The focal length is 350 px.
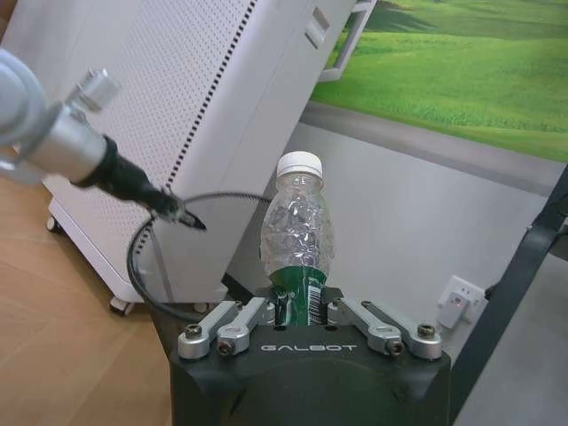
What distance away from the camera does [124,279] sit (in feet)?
2.614

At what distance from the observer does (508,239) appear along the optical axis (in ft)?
2.642

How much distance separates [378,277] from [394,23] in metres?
0.819

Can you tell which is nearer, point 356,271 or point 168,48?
point 168,48

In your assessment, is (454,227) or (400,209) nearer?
(454,227)

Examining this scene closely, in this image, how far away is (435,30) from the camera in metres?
1.028

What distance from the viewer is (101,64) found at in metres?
1.169

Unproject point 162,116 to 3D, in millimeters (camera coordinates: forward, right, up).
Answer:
(826, -276, 238)

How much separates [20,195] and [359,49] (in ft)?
4.318

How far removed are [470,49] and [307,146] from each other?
0.556m

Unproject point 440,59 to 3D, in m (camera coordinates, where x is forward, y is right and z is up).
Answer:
(0.999, 0.474, 0.459)

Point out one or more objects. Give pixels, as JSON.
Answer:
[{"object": "clear bottle", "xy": [300, 235]}]

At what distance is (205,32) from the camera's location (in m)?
0.803

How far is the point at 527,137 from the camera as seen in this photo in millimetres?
828

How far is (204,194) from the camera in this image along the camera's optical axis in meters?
0.815

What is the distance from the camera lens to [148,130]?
0.849m

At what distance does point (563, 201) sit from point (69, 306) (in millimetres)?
1041

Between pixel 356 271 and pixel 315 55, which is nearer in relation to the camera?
pixel 315 55
